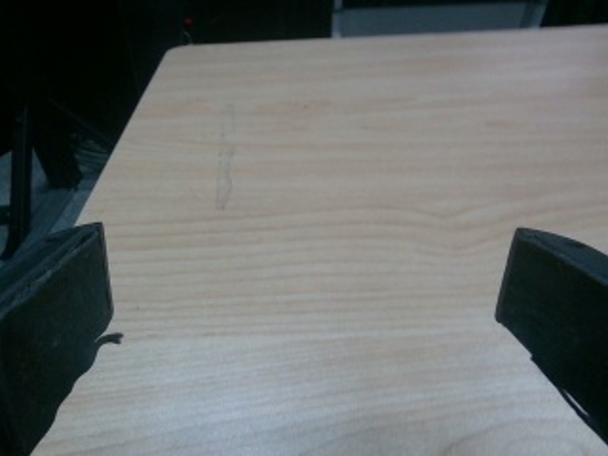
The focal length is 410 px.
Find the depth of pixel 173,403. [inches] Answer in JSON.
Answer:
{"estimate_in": 5.5}
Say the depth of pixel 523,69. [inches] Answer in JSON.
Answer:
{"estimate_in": 16.4}
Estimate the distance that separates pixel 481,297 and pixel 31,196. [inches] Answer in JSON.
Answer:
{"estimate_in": 39.1}
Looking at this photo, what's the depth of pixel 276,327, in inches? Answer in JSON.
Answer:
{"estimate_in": 6.5}
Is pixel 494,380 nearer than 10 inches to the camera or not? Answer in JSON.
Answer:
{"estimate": true}
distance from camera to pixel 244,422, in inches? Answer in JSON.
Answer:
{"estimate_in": 5.3}
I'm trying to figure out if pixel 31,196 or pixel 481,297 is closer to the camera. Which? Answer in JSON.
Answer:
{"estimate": "pixel 481,297"}
